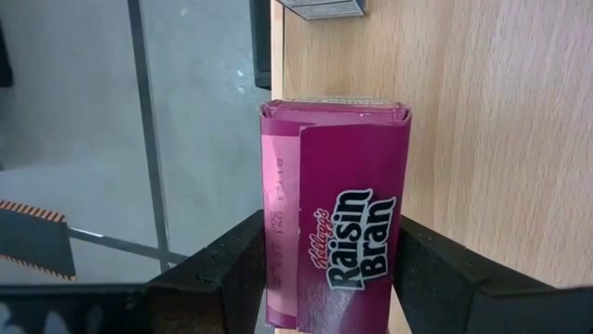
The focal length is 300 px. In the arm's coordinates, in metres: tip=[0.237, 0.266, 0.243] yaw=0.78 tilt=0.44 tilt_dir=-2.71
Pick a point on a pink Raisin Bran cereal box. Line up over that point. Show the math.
Pink Raisin Bran cereal box: at (338, 213)
Spot straight below the gripper: (327, 222)
Offset right in the picture: about 0.012 m
Offset up in the picture: about 0.013 m
Picture right, in the arm's axes = (cos(yaw), sin(yaw)) = (cos(0.78), sin(0.78)) = (0.711, 0.703)
Picture up, in the arm's axes = (-sin(yaw), cos(yaw)) = (-0.703, 0.711)
Move = offset right * picture right + offset up * picture up = 0.012 * (0.711, 0.703) + 0.013 * (-0.703, 0.711) = (-0.001, 0.018) m
Target = tip + move = (0.237, 0.266) + (-0.001, 0.018) = (0.236, 0.284) m
Distance to move = sqrt((-0.001)^2 + 0.018^2) = 0.018 m
Lined up before moving (within 0.02 m)? 0.018 < 0.02, so yes
